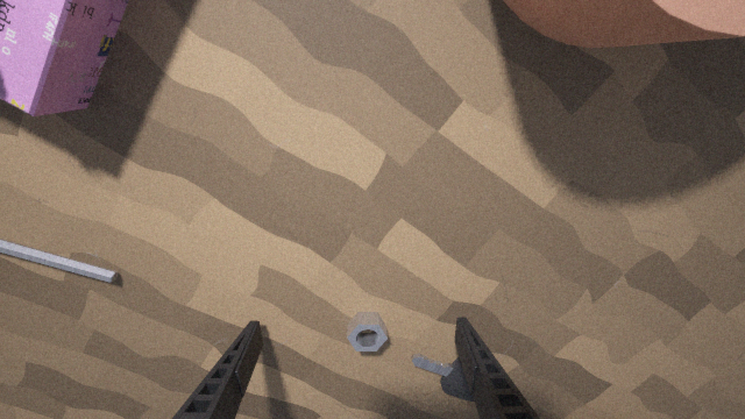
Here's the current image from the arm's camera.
Point (303,326) lies roughly 2.7 cm from the fingertips.
The left-right offset of the nut at (367,338) with respect to the end effector is 0.4 cm right.
Compared with the jaws, point (314,364) is off to the left.
Pointing the fingers straight at the key at (448,377) calls for a shift of 4.6 cm right and 3.7 cm down.
On the wrist cam picture, the hex key at (57,261) is away from where the fingers aim, vertically, by 4.0 cm up.
The forward offset of the key at (448,377) from the gripper's fingertips along the tool axis is 0.6 cm.
